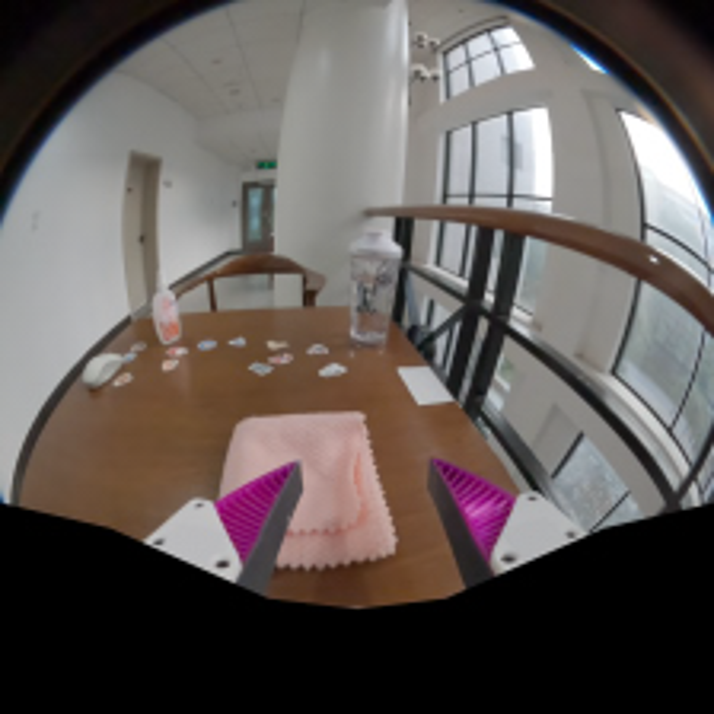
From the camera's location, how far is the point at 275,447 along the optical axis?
253 mm

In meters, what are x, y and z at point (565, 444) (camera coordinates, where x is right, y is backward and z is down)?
(2.199, -2.206, 0.935)

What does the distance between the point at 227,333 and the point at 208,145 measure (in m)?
5.642

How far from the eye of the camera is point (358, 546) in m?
0.181

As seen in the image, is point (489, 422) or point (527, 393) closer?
point (489, 422)

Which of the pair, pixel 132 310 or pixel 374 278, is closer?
pixel 374 278

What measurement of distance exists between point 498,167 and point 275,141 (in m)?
4.372

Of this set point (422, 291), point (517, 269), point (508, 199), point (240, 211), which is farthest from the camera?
point (240, 211)

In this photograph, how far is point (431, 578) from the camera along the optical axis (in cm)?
16.2

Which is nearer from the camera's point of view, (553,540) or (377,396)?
(553,540)

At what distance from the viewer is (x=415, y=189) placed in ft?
17.525

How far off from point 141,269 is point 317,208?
2956 mm

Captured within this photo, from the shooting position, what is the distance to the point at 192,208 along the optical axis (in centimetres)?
377.6

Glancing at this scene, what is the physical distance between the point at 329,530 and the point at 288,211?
1.721 metres

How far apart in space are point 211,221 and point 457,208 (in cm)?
587.6

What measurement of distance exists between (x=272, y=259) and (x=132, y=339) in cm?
77.6

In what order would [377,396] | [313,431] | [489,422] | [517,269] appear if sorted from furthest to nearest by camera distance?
1. [489,422]
2. [517,269]
3. [377,396]
4. [313,431]

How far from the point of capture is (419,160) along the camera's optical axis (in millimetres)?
5017

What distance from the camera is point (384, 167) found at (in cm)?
137.9

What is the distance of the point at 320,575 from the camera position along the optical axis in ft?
0.541

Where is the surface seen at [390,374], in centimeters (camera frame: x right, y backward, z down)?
(5.2, -44.1, 2.9)

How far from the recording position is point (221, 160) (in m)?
4.586

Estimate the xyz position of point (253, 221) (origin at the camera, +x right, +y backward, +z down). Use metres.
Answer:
(-2.651, -6.163, -3.428)
